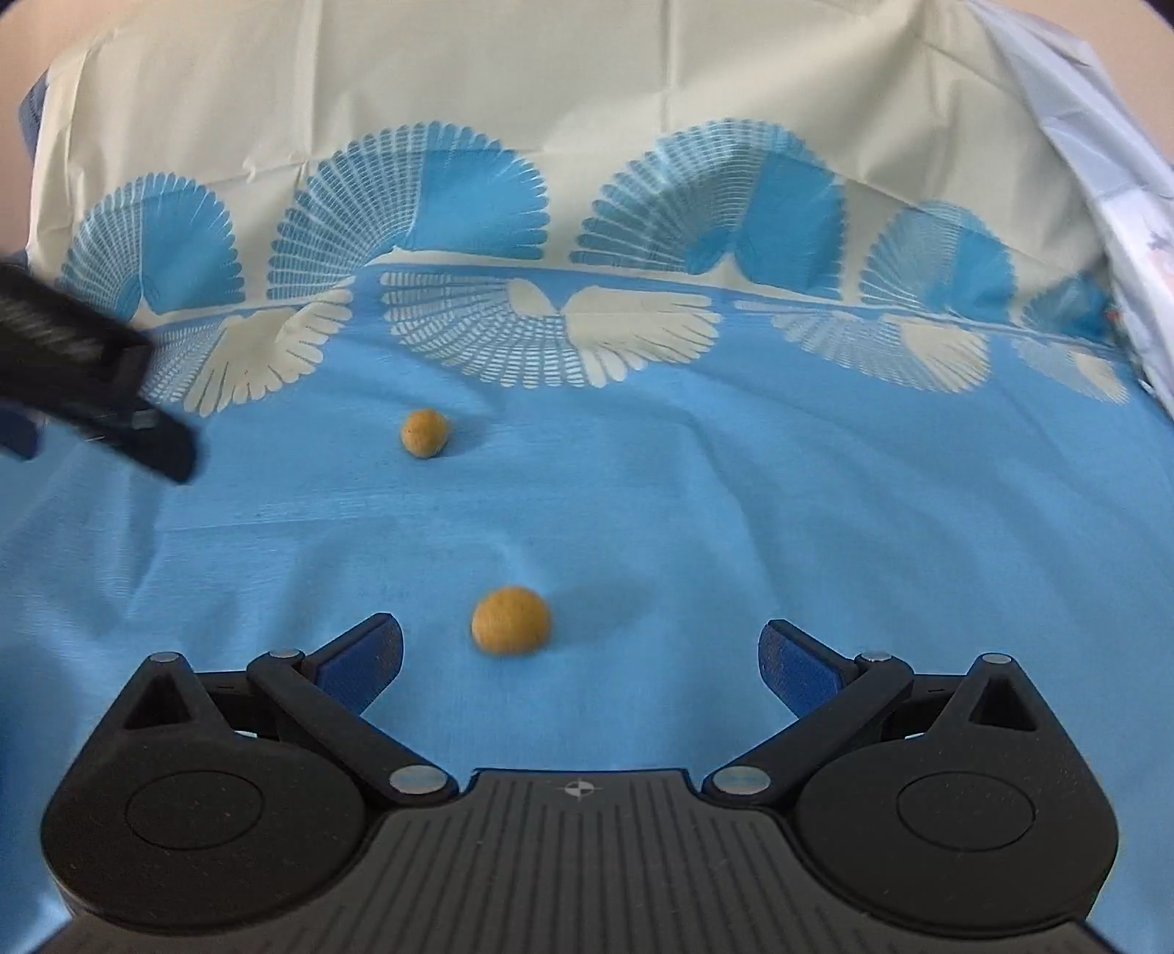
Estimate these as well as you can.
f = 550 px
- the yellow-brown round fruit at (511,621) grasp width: 2.9 centimeters
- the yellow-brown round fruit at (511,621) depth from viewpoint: 19.1 centimeters
